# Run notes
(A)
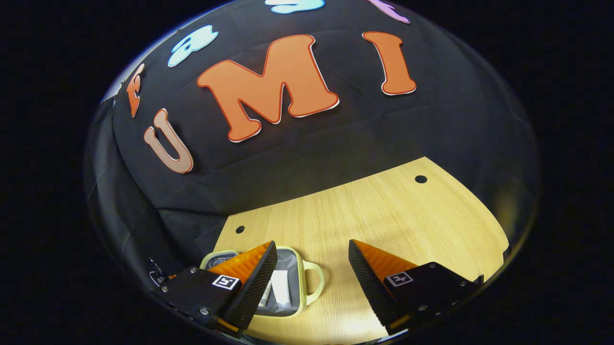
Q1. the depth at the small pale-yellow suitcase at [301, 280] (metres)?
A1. 0.318 m

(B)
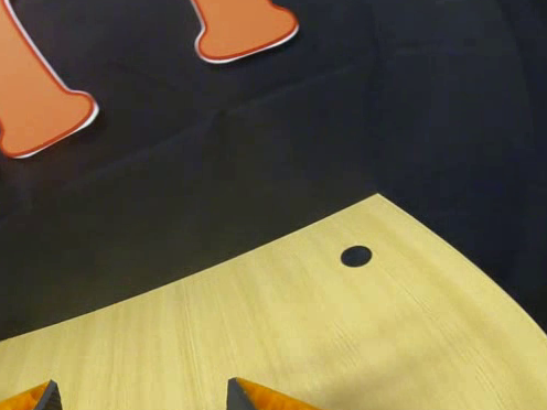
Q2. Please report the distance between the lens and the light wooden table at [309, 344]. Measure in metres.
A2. 0.474 m

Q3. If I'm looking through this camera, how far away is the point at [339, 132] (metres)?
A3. 0.612 m

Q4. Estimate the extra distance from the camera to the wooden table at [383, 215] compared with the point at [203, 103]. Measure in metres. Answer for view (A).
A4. 0.123 m

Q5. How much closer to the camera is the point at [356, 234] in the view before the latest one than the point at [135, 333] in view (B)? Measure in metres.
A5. 0.104 m

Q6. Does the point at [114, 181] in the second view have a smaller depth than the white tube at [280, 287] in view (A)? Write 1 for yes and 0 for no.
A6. 0

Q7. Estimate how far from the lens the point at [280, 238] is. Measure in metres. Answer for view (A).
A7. 0.543 m

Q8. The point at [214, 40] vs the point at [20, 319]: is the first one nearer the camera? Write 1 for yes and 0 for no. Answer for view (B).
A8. 1

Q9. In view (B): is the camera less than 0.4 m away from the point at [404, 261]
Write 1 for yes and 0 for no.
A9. 0

